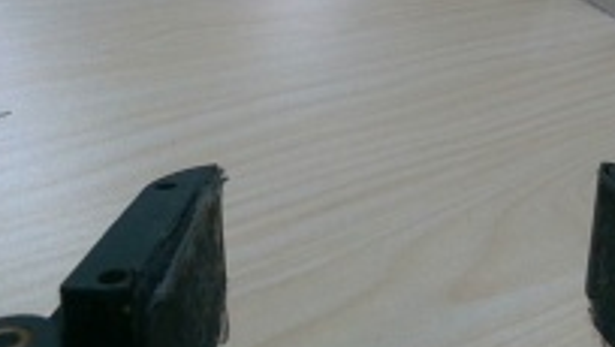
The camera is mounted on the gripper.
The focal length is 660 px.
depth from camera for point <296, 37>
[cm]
approximately 32 cm
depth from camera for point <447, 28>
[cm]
approximately 34 cm
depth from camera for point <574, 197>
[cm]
approximately 23 cm
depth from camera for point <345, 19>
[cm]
approximately 34 cm
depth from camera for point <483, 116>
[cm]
approximately 27 cm
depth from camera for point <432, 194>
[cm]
approximately 22 cm
